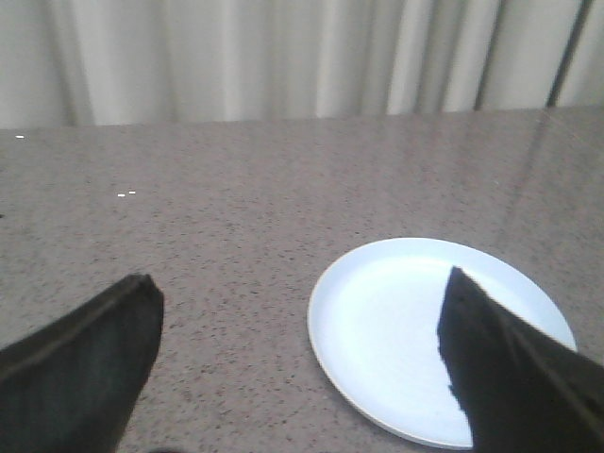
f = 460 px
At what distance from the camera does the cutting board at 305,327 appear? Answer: I don't see a cutting board.
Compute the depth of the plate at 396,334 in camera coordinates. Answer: Roughly 0.350 m.
